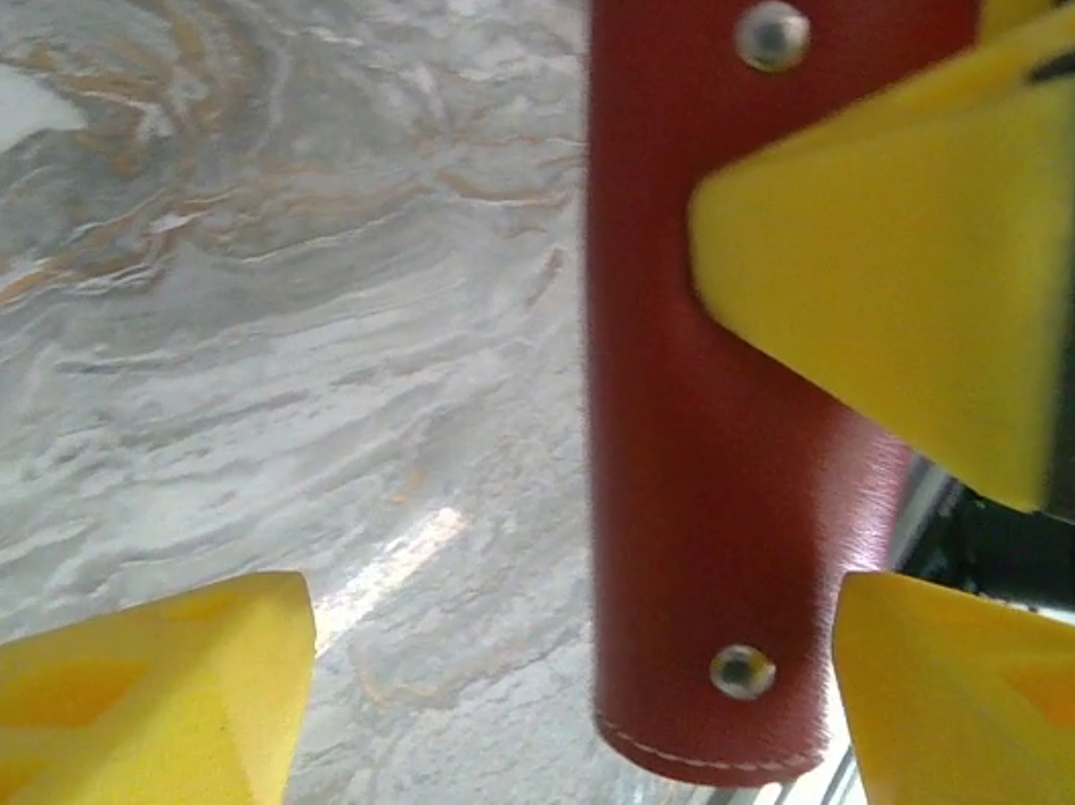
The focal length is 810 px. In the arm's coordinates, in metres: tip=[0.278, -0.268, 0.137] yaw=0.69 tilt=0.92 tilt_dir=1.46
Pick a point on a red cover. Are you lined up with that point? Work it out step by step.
Red cover: pixel (744, 489)
Spot straight below the gripper: (206, 525)
Gap right in the picture ≈ 0.012 m
Gap up in the picture ≈ 0.015 m
Picture right, in the arm's axes = (cos(yaw), sin(yaw)) = (cos(0.69), sin(0.69)) = (0.771, 0.637)
Picture up, in the arm's axes = (-sin(yaw), cos(yaw)) = (-0.637, 0.771)
Move = gap right * picture right + gap up * picture up = 0.012 * (0.771, 0.637) + 0.015 * (-0.637, 0.771) = (0.000, 0.019) m
Goal = tip + move = (0.278, -0.268) + (0.000, 0.019) = (0.278, -0.249) m
Distance to move = sqrt(0.000^2 + 0.019^2) = 0.019 m
Lined up (within 0.02 m)? 0.019 < 0.02, so yes
